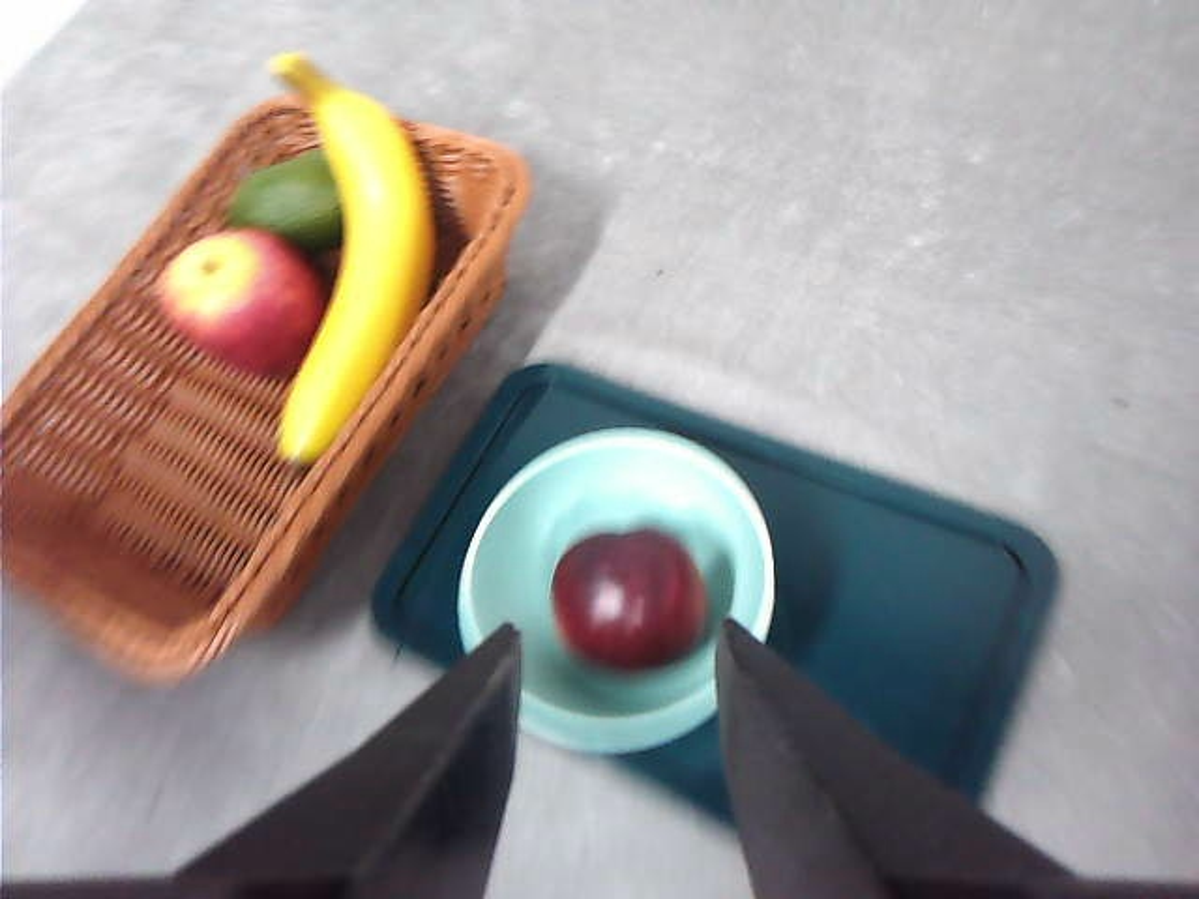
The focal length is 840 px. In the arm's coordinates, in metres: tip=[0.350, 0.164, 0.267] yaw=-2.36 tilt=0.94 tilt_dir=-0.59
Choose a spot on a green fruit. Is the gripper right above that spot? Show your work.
Green fruit: pixel (291, 197)
Where the gripper would land: (770, 842)
Offset right in the image ~ -0.209 m
Offset up in the image ~ 0.292 m
Image right, in the arm's axes = (cos(yaw), sin(yaw)) = (cos(-2.36), sin(-2.36)) = (-0.710, -0.704)
Image up, in the arm's axes = (-sin(yaw), cos(yaw)) = (0.704, -0.710)
Move = offset right * image right + offset up * image up = -0.209 * (-0.710, -0.704) + 0.292 * (0.704, -0.710) = (0.354, -0.060) m
New position = tip + move = (0.350, 0.164) + (0.354, -0.060) = (0.704, 0.104) m
Distance to move = sqrt(0.354**2 + (-0.060)**2) = 0.359 m
Lined up (within 0.02 m)? 0.359 >= 0.02, so no
